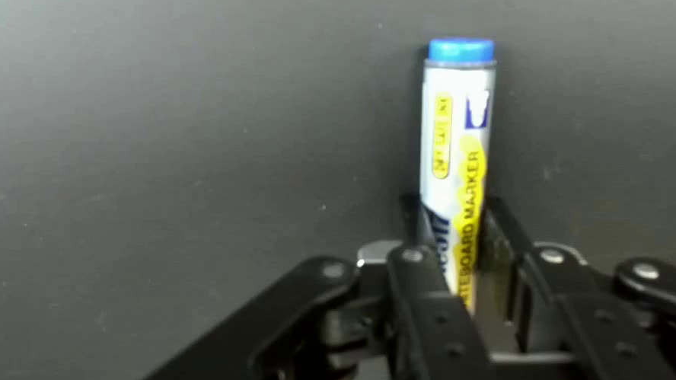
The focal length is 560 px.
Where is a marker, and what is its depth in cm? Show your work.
Location: (460, 63)
Opposite edges: (420, 169), (485, 175)
Size in pixels = √((485 − 420)² + (175 − 169)²) = 65 px
True size ≈ 1.8 cm
Distance = focal length × true size ÷ size in pixels = 560 × 1.8 ÷ 65 = 15.5 cm
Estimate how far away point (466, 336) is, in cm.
9.3
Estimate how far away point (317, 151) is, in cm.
16.8
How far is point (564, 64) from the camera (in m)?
0.16
